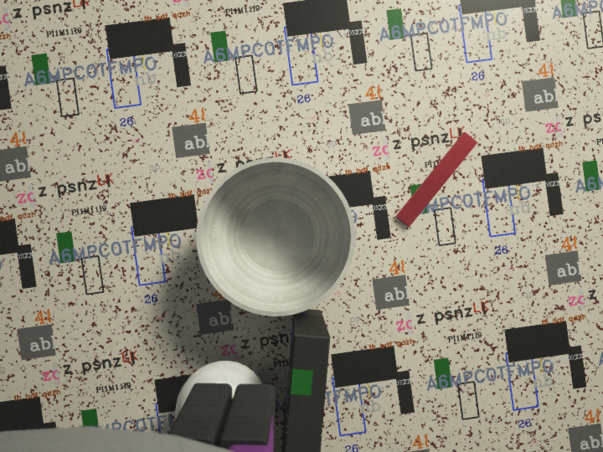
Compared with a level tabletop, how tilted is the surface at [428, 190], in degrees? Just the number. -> 0
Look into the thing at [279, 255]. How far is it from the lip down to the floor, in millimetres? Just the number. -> 54
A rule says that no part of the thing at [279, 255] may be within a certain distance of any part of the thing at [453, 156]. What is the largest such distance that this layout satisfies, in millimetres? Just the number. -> 58
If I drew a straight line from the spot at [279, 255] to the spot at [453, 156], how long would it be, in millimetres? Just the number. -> 180
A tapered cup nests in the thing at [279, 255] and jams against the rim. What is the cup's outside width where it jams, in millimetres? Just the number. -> 115
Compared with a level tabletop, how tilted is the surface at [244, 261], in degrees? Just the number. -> 48
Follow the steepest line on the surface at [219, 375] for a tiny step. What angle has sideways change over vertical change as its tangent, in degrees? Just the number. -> 27
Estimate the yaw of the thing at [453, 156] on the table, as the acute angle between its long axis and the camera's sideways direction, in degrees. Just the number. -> 51
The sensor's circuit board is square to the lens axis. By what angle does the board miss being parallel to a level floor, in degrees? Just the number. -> 1
